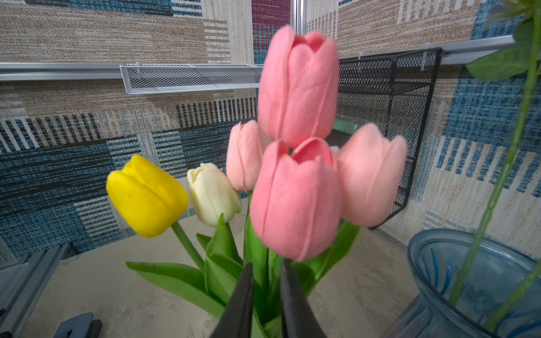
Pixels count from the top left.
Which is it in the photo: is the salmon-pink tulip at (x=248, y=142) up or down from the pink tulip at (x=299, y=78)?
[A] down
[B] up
A
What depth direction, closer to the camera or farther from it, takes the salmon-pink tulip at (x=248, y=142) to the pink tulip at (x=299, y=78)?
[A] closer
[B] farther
A
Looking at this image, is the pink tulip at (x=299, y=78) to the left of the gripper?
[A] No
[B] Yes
A
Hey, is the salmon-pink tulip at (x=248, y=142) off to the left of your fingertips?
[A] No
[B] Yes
B
